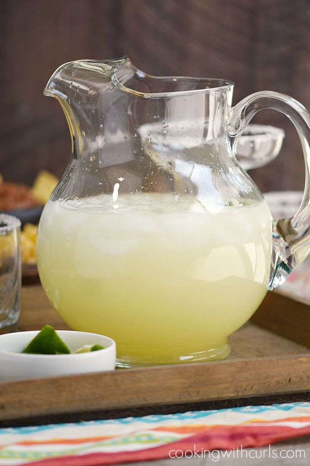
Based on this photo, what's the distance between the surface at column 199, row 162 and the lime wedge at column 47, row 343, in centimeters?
roughly 17.9 cm
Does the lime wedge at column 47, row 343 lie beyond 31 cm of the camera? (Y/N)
Y
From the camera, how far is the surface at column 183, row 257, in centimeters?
roughly 71.0 cm
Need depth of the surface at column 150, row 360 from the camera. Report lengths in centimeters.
roughly 74.5 cm
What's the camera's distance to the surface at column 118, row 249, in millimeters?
roughly 711 mm
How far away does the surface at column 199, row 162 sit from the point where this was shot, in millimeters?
roughly 741 mm
